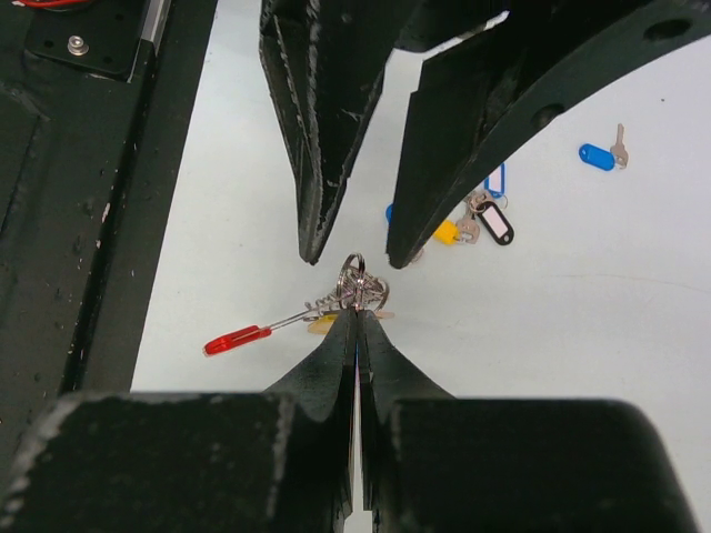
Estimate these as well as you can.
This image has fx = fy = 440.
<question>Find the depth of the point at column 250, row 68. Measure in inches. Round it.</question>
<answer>around 15 in</answer>
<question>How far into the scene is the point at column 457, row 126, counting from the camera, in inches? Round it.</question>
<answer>around 5 in</answer>
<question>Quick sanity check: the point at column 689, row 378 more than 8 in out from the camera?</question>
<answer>yep</answer>
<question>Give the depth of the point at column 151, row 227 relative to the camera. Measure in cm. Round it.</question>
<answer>around 34 cm</answer>
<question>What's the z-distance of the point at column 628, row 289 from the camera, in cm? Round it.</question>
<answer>around 46 cm</answer>
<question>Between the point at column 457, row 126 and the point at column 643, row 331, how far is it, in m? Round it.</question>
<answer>around 0.43 m</answer>
